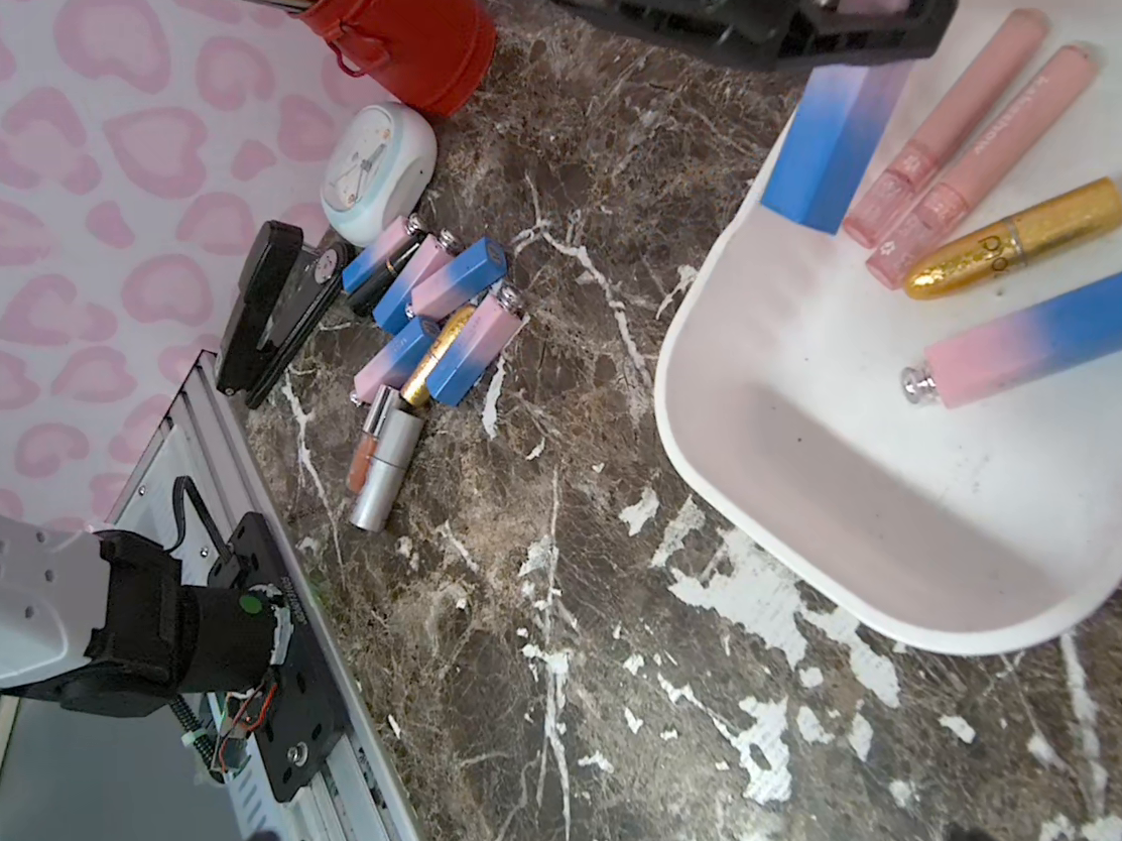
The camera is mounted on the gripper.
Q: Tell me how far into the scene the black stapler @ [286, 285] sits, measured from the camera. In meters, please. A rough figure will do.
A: About 0.57 meters.
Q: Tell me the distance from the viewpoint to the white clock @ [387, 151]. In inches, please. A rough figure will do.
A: 20 inches, roughly.
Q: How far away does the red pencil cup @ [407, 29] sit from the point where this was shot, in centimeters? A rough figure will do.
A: That's 47 centimeters.
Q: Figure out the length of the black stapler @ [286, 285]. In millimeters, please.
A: That's around 131 millimeters.
